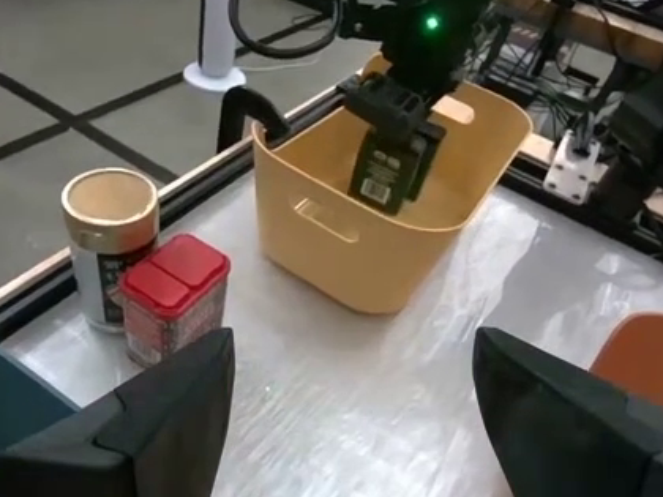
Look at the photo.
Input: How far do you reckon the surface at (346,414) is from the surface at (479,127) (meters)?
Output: 0.35 m
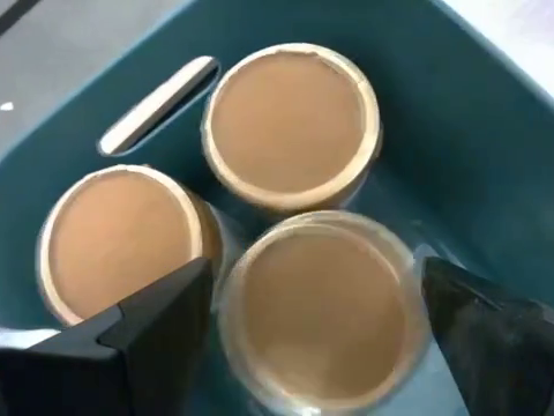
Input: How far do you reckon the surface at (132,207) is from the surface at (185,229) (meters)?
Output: 0.02 m
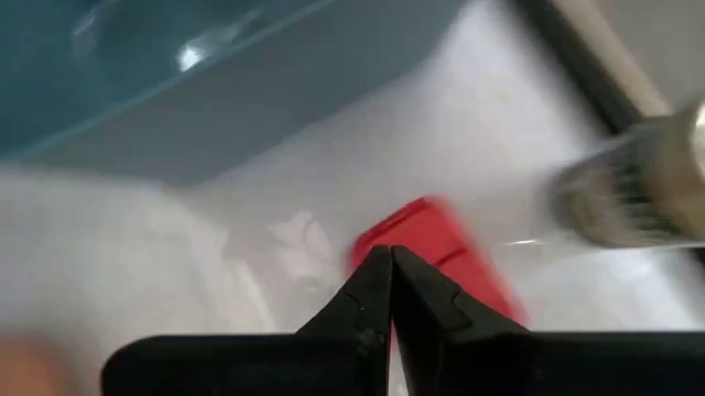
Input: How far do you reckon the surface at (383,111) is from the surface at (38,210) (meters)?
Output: 0.23 m
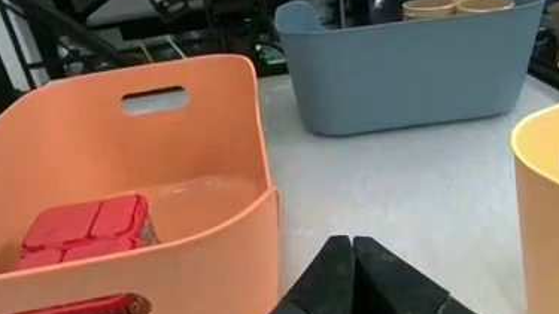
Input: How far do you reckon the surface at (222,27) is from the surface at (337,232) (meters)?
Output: 0.45 m
